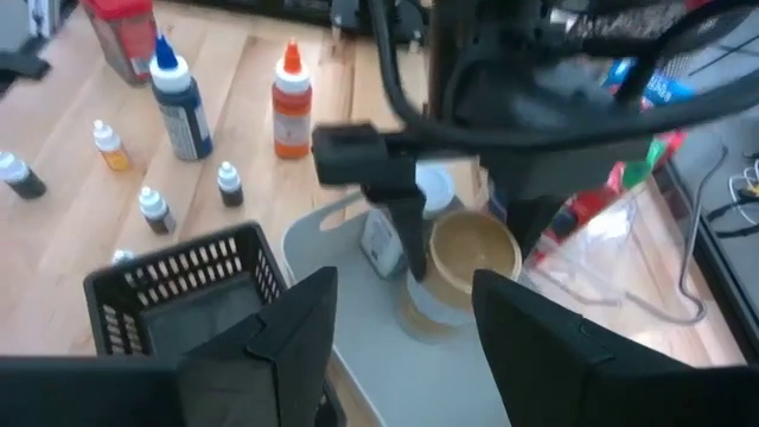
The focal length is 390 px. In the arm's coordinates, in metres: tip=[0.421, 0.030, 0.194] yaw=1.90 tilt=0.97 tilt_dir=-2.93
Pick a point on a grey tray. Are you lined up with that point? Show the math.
Grey tray: at (425, 384)
Going straight down, the gripper lands at: (342, 401)
Offset right in the image ~ 0.063 m
Offset up in the image ~ 0.013 m
Image right, in the arm's axes = (cos(yaw), sin(yaw)) = (cos(1.90), sin(1.90)) = (-0.323, 0.946)
Image up, in the arm's axes = (-sin(yaw), cos(yaw)) = (-0.946, -0.323)
Move = offset right * image right + offset up * image up = 0.063 * (-0.323, 0.946) + 0.013 * (-0.946, -0.323) = (-0.033, 0.055) m
Target = tip + move = (0.421, 0.030) + (-0.033, 0.055) = (0.388, 0.085) m
Length of the move = sqrt((-0.033)**2 + 0.055**2) = 0.064 m
Lined up (within 0.02 m)? 0.064 >= 0.02, so no
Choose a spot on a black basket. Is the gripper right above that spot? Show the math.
Black basket: at (196, 276)
Going straight down, the gripper lands at: (342, 401)
Offset right in the image ~ -0.115 m
Offset up in the image ~ 0.077 m
Image right, in the arm's axes = (cos(yaw), sin(yaw)) = (cos(1.90), sin(1.90)) = (-0.323, 0.946)
Image up, in the arm's axes = (-sin(yaw), cos(yaw)) = (-0.946, -0.323)
Move = offset right * image right + offset up * image up = -0.115 * (-0.323, 0.946) + 0.077 * (-0.946, -0.323) = (-0.036, -0.134) m
Target = tip + move = (0.421, 0.030) + (-0.036, -0.134) = (0.385, -0.104) m
Length of the move = sqrt((-0.036)**2 + (-0.134)**2) = 0.139 m
Lined up (within 0.02 m)? 0.139 >= 0.02, so no
